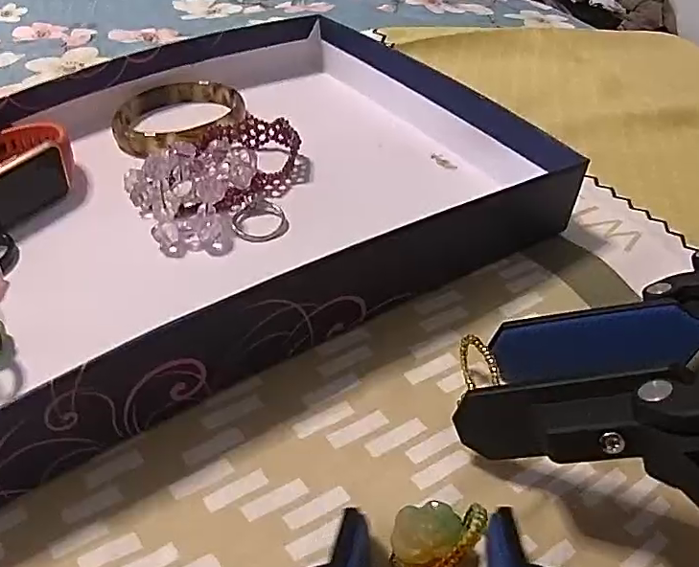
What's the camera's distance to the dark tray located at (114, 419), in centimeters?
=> The camera is 13.4 cm from the dark tray located at (114, 419).
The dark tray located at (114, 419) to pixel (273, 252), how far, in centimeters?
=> About 8.3 cm apart.
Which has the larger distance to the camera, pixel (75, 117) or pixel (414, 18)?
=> It's pixel (414, 18).
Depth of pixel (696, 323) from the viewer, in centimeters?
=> Looks like 12.8 cm.
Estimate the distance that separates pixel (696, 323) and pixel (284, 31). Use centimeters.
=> approx 26.0 cm
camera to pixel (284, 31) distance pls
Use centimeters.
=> It's 30.3 cm away.
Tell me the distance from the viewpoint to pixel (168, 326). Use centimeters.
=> Maybe 12.9 cm.
